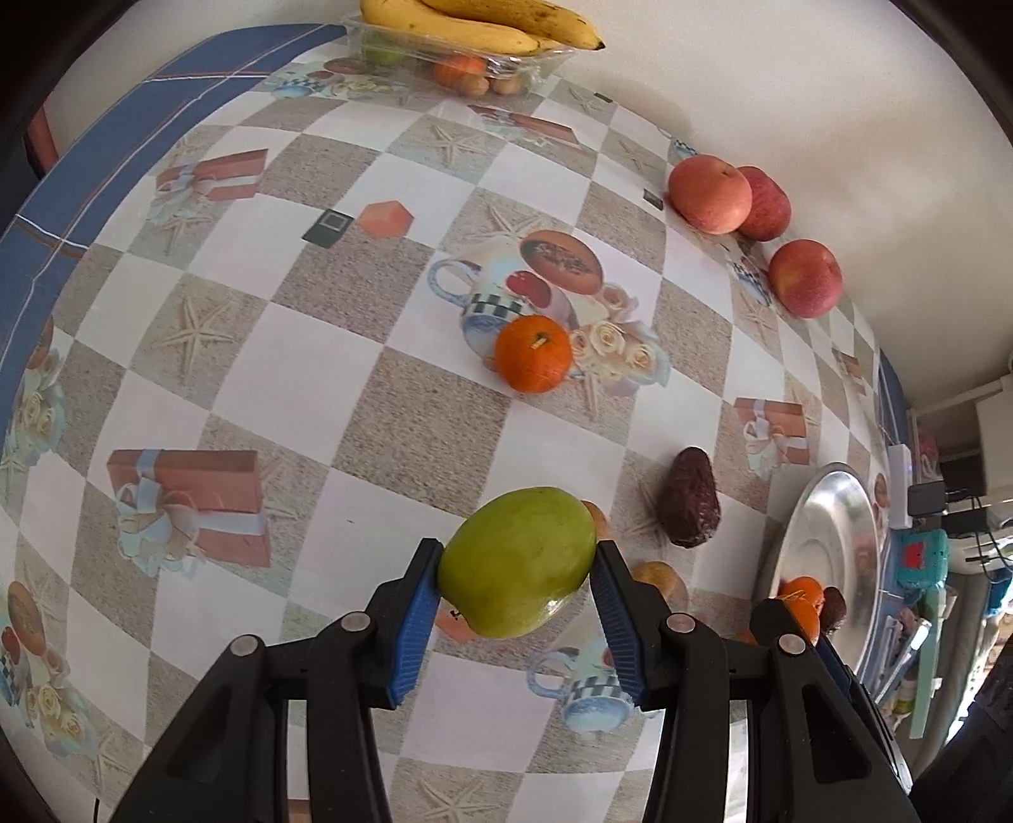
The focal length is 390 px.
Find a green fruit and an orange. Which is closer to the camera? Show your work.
Green fruit: pixel (515, 561), depth ≈ 9.8 cm
Orange: pixel (532, 347), depth ≈ 16.2 cm
Compare the depths: 9.8 < 16.2
Closer: green fruit
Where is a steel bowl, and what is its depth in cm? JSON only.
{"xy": [828, 541], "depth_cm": 25.6}
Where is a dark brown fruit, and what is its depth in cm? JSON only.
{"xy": [687, 504], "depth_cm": 17.3}
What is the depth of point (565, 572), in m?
0.10
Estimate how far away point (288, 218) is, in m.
0.16
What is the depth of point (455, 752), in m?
0.14
